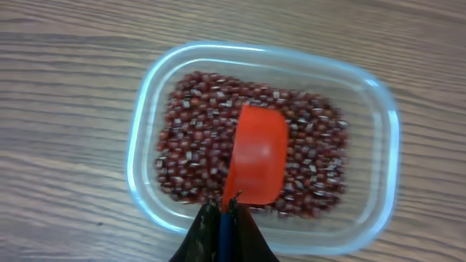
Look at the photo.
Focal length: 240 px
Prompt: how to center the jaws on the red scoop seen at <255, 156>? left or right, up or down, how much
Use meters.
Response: 0.013 m to the right, then 0.004 m up

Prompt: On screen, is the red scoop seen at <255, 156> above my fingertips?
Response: yes

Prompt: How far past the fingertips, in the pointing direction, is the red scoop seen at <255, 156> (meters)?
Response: roughly 0.040 m

